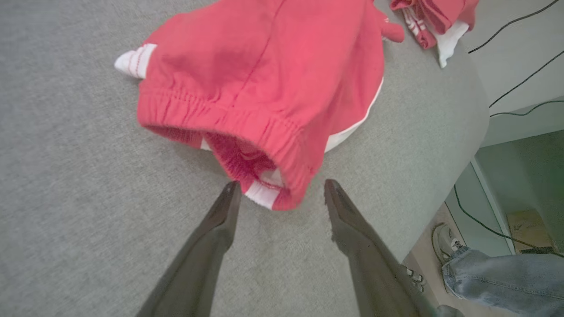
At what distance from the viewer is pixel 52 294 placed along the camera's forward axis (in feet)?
0.351

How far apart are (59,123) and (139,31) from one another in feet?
0.263

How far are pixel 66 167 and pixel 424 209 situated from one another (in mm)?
357

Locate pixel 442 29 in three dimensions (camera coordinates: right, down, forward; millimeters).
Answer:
(221, -191, 283)

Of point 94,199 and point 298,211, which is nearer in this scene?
point 94,199

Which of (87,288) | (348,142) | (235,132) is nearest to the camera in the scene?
(235,132)

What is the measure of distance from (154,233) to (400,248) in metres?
0.255

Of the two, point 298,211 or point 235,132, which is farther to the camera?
point 298,211

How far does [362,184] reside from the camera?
21.7cm

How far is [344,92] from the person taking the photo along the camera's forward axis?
0.166 meters

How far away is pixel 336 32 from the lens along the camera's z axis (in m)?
0.128

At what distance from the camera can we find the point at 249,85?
10.0 centimetres

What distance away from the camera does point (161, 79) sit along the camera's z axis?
0.096m

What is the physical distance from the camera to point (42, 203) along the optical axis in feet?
0.363

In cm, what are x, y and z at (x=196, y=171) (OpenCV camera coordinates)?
(-5.8, 0.3, 14.7)

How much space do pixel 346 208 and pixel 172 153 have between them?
11.7 centimetres

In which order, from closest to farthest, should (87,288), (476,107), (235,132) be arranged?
(235,132) → (87,288) → (476,107)

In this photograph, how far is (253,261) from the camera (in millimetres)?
158

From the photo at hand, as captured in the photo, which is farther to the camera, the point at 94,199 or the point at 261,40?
the point at 94,199

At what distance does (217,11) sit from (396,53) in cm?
26.4

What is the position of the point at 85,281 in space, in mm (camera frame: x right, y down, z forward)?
(-110, 64, 114)

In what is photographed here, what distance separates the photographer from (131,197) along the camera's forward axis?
0.424 ft

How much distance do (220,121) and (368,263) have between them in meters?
0.075
